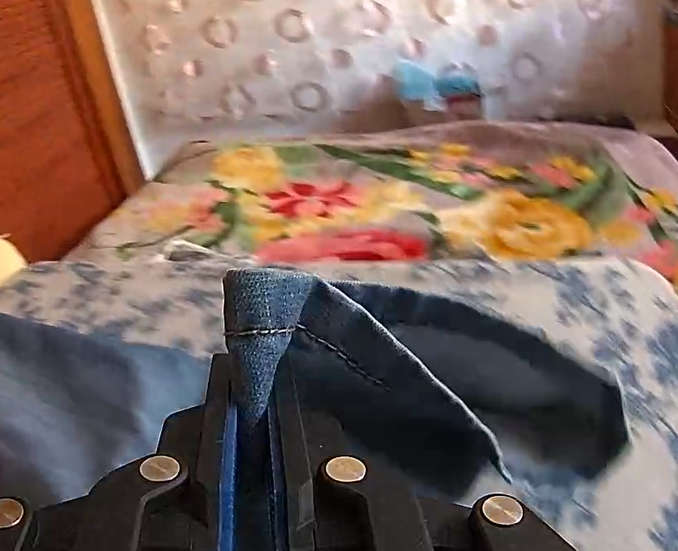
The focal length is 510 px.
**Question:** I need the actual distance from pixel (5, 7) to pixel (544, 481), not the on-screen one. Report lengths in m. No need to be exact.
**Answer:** 1.3

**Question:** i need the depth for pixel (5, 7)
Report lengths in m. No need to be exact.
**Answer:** 0.9

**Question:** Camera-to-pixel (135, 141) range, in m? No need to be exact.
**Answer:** 2.3

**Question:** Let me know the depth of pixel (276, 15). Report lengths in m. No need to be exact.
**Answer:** 1.9

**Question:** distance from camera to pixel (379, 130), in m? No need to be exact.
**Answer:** 2.2

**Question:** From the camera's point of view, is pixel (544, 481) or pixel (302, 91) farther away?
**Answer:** pixel (302, 91)

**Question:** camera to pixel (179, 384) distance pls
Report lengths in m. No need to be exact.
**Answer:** 0.3

